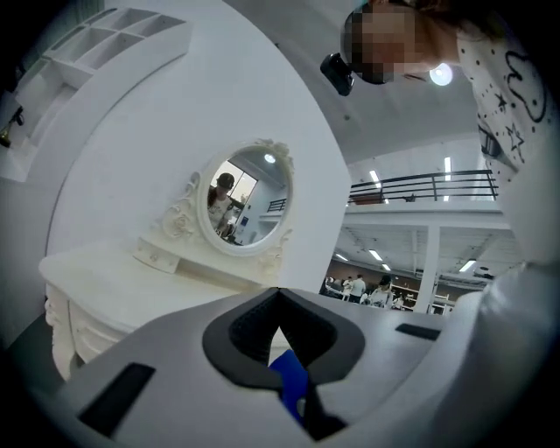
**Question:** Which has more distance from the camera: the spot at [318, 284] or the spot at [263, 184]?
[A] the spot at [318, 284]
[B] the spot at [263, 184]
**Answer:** A

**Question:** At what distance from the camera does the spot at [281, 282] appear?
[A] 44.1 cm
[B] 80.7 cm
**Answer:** B

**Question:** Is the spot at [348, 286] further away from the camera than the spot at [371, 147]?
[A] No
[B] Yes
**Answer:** B

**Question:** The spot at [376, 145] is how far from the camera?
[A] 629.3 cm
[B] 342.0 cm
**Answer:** B

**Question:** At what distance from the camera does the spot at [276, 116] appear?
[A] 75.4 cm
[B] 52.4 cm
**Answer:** A

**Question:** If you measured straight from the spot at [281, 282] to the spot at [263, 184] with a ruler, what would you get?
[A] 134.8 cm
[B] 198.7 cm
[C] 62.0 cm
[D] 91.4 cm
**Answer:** C

